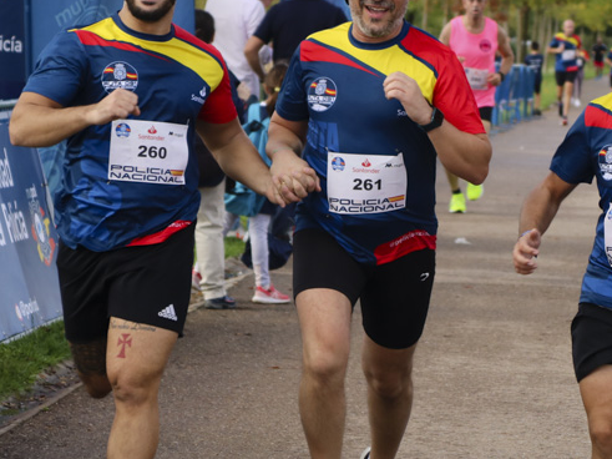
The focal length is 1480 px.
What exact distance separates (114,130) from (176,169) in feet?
0.79

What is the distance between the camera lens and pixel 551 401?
24.5 ft

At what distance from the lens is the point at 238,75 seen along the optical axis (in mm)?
12598

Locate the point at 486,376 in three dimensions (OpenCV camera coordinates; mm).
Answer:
(986, 799, 8073)

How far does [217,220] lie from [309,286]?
15.8 feet

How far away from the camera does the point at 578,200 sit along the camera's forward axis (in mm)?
17932

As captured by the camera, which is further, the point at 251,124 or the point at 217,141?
the point at 251,124

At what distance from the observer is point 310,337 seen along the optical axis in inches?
192

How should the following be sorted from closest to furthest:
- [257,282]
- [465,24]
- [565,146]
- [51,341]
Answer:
[565,146], [51,341], [257,282], [465,24]

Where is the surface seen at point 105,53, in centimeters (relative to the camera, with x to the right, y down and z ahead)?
(-65, -57, 484)

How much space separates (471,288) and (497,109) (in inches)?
923

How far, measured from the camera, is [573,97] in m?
45.6

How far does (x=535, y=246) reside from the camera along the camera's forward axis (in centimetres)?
461

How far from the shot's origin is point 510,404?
7.37 meters

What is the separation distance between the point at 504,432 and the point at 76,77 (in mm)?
2945

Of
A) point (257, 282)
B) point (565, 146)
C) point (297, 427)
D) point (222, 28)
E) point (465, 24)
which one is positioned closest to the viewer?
point (565, 146)

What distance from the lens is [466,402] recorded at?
7.44m

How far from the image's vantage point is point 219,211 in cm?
969

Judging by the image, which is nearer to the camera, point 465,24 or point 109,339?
point 109,339

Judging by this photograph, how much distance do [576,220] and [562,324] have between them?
617 centimetres

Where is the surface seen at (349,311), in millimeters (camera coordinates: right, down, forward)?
(145, 271, 4930)

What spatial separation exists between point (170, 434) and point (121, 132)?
226cm

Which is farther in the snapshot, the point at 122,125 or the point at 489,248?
the point at 489,248
